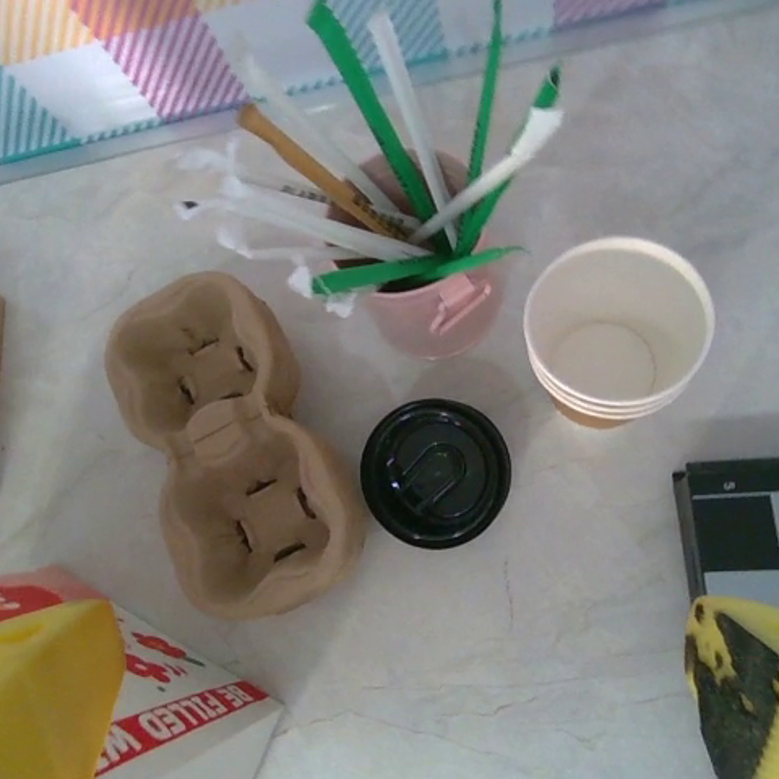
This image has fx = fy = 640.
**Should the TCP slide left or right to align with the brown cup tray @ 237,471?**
left

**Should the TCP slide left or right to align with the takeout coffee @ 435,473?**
right

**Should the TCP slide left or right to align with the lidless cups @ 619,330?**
right

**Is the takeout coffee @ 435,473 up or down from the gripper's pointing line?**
down

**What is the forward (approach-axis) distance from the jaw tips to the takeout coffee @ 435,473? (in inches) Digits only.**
10.6

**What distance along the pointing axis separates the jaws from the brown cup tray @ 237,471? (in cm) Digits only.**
25.8

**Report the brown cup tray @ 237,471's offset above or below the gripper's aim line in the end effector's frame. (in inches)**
down 5.6

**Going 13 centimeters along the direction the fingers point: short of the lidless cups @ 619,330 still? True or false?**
True

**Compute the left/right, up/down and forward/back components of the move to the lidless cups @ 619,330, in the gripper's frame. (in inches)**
right 5.4, down 2.6, forward 11.9

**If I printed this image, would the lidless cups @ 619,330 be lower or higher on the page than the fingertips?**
Higher

